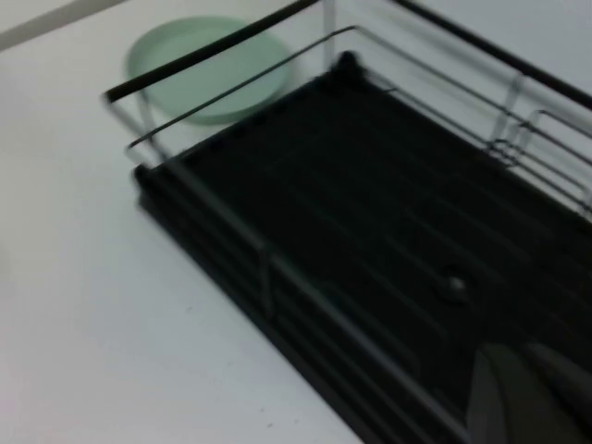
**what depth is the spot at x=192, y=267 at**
Estimated at 479 mm.

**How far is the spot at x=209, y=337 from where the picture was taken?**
About 444 mm.

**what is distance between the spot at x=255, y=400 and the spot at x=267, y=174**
208 mm

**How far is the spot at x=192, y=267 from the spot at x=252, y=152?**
About 131 mm, straight-line.

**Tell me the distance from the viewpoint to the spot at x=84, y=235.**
Its depth is about 493 mm.

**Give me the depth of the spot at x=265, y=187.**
Its depth is about 514 mm.

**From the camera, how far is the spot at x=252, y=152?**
Around 537 mm.

